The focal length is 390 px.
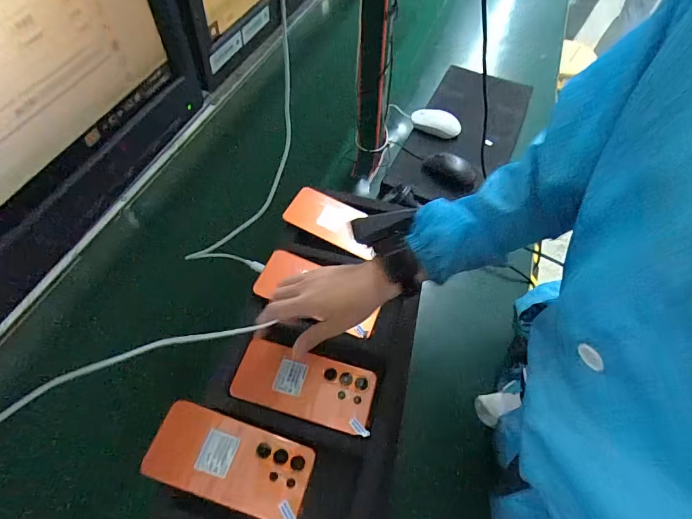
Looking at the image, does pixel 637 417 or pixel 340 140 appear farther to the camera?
pixel 340 140

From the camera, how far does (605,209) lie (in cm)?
29.3

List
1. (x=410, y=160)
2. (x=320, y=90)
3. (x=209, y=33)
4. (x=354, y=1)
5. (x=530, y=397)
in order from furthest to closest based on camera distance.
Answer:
(x=410, y=160) > (x=320, y=90) > (x=354, y=1) > (x=530, y=397) > (x=209, y=33)

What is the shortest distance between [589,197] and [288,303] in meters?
0.294

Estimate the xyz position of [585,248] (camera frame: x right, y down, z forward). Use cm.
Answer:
(20.0, -0.9, 32.2)

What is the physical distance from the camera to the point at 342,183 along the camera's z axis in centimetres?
93.5

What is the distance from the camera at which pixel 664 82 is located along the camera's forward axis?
0.243 m

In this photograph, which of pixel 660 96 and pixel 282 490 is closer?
pixel 660 96

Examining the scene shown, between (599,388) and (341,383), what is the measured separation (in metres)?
0.282

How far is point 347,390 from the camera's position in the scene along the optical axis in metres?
0.472

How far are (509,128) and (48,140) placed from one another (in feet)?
3.021

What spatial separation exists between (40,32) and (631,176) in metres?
0.343

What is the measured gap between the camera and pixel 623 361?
240mm

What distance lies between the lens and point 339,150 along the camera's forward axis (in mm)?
864

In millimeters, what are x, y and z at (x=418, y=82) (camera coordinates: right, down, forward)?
(245, -598, 1302)

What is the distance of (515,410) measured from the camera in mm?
423

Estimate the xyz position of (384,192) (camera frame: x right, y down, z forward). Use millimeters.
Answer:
(79, -137, 796)

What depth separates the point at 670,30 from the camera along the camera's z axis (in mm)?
239

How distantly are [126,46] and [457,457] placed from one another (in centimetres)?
56.3

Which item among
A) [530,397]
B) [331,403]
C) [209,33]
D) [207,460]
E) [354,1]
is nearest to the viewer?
[209,33]

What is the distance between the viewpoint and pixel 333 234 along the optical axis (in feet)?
1.923

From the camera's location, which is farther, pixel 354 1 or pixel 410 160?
pixel 410 160

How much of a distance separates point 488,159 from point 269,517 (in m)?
0.804
